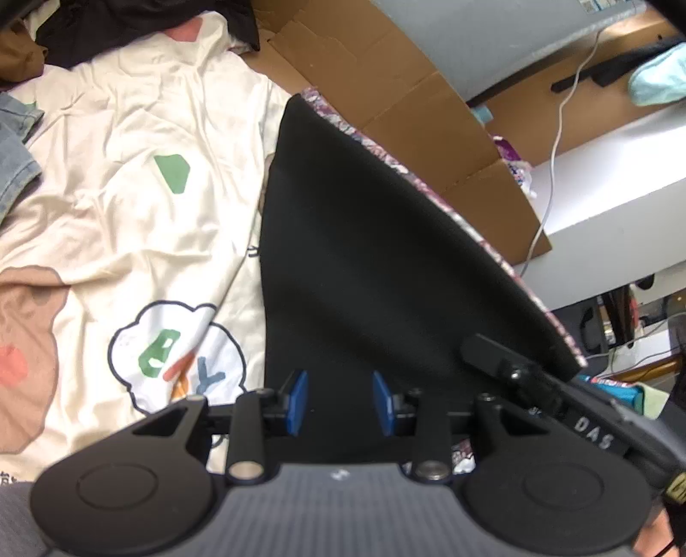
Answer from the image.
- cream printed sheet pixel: (x=129, y=172)
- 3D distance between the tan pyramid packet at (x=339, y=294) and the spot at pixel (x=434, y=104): No tan pyramid packet in view.
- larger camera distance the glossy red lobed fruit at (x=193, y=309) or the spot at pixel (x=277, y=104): Not visible.
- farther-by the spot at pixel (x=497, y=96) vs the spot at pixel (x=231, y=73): 28.7 cm.
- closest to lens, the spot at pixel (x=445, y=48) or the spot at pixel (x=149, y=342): The spot at pixel (x=149, y=342).
